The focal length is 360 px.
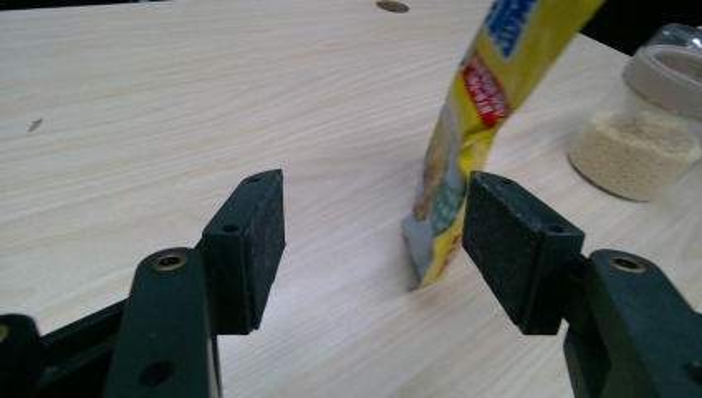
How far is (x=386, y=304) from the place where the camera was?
19.7 centimetres

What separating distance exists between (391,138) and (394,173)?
0.144ft

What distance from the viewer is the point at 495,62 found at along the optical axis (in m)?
0.127

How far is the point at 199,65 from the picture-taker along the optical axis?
34.3 cm

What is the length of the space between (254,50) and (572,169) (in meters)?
0.328

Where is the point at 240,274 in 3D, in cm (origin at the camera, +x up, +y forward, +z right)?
(-1.6, 7.6, -2.3)

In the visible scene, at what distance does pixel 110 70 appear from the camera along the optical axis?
31.8 cm

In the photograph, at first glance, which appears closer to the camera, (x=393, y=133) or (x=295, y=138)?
(x=295, y=138)

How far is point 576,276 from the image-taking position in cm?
7.6

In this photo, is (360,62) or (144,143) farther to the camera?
(360,62)

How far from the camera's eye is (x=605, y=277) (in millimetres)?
66

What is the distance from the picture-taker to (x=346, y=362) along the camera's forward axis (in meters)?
0.173

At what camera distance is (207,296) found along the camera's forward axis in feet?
0.215

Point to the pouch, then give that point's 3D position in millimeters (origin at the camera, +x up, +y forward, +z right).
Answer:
(464, 135), at (23, 131, 42)

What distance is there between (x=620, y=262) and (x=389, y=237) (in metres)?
0.161

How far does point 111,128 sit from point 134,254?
122mm

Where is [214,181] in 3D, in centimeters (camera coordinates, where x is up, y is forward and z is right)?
(1.2, 24.3, -9.2)

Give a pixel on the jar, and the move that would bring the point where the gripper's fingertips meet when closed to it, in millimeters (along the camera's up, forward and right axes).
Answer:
(639, 125), offset (55, 145, 199)

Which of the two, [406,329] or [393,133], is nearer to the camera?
[406,329]
